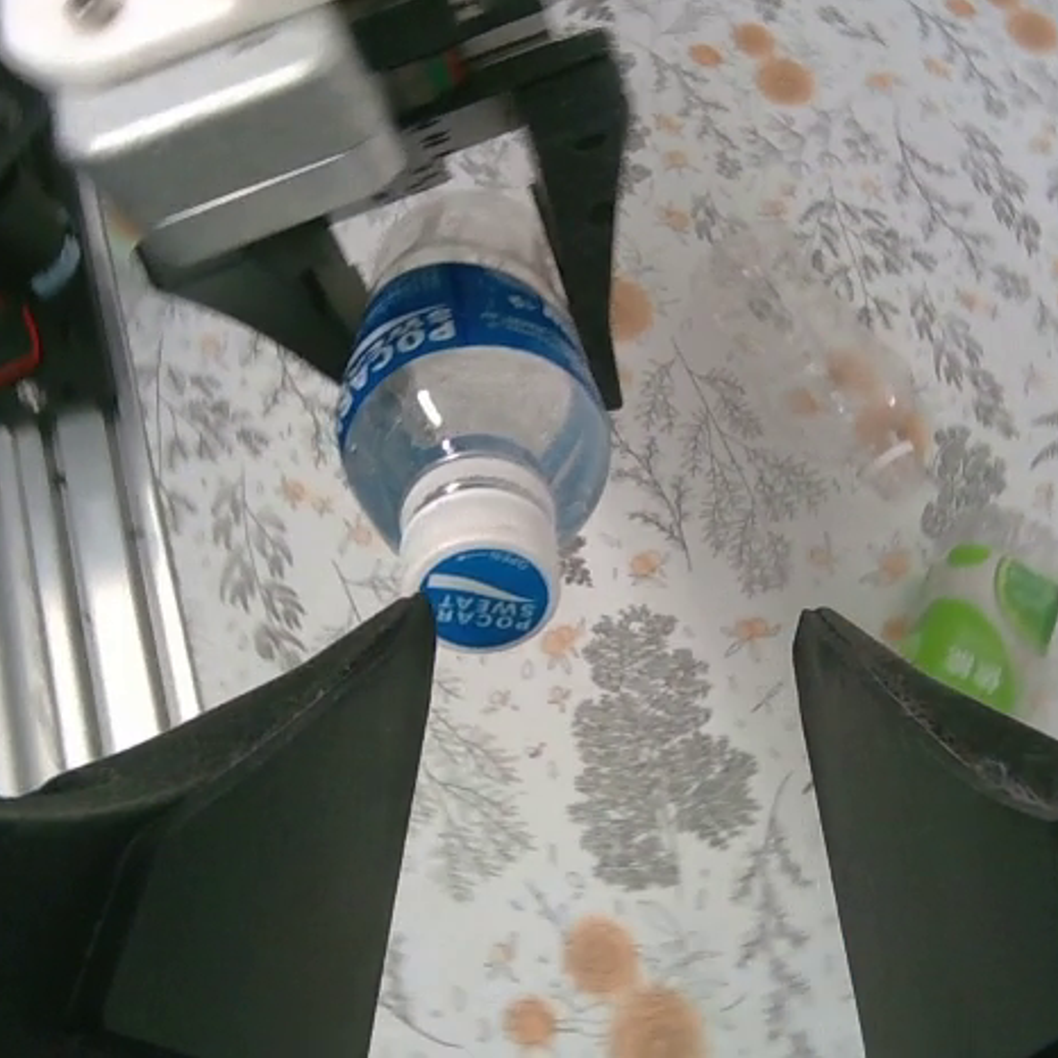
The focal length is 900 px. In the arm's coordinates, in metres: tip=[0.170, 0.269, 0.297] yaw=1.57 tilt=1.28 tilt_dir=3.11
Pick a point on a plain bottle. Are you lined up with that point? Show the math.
Plain bottle: pixel (847, 380)
Where the gripper would land if lowered straight down: (561, 798)
Offset right in the image ~ 0.156 m
Offset up in the image ~ 0.231 m
Image right, in the arm's axes = (cos(yaw), sin(yaw)) = (cos(1.57), sin(1.57)) = (0.001, 1.000)
Image up, in the arm's axes = (-sin(yaw), cos(yaw)) = (-1.000, 0.001)
Move = offset right * image right + offset up * image up = 0.156 * (0.001, 1.000) + 0.231 * (-1.000, 0.001) = (-0.231, 0.156) m
Goal = tip + move = (0.170, 0.269) + (-0.231, 0.156) = (-0.061, 0.425) m
Length of the move = sqrt((-0.231)**2 + 0.156**2) = 0.279 m
Lined up (within 0.02 m)? 0.279 >= 0.02, so no
